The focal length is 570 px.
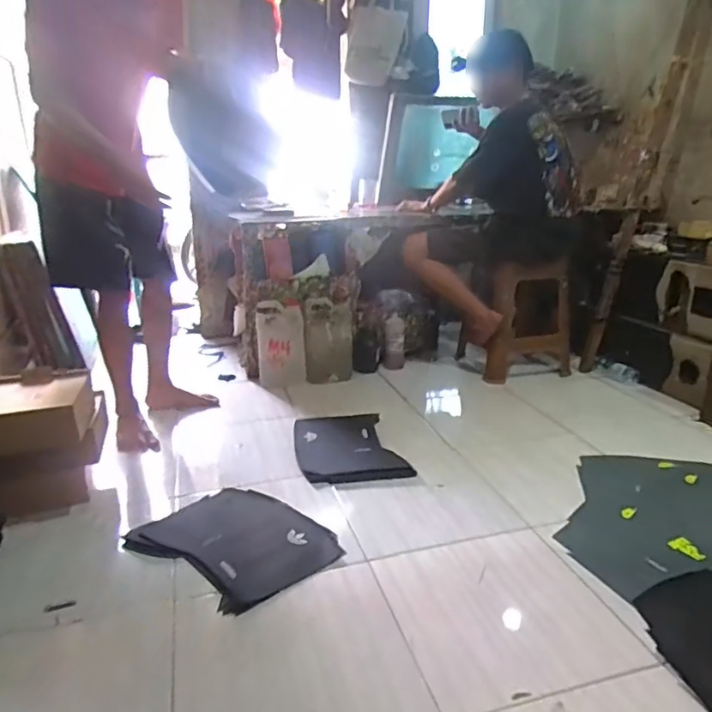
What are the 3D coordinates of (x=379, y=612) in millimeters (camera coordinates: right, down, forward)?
(43, 474, 1050)

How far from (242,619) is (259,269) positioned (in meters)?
1.331

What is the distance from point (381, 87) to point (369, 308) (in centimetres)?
94.9

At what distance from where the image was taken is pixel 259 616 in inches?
41.66

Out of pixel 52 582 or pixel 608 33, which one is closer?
pixel 52 582

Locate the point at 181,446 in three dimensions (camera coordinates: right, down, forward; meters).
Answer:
(-0.525, 0.272, 1.713)

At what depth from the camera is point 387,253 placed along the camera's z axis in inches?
92.07

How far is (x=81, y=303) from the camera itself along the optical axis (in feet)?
7.373

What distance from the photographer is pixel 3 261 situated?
6.792 ft

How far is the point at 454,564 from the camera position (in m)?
1.163

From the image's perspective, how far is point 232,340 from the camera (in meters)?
2.492

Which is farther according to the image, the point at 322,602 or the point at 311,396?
the point at 311,396

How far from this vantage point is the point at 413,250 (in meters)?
2.376

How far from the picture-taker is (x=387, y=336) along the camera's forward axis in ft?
7.324

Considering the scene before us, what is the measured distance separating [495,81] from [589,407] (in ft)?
3.802

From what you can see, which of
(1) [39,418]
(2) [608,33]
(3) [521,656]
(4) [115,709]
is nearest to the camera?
(4) [115,709]

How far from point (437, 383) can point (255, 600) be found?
1.418 m

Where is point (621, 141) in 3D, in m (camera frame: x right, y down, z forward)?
(1.181, -0.952, 2.533)

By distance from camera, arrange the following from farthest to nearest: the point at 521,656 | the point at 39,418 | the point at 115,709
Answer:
the point at 39,418
the point at 521,656
the point at 115,709

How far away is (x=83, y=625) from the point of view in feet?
3.292

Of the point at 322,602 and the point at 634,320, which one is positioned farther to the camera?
the point at 634,320

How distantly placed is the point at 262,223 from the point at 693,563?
5.448ft

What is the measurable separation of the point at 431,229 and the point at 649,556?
1.520 m
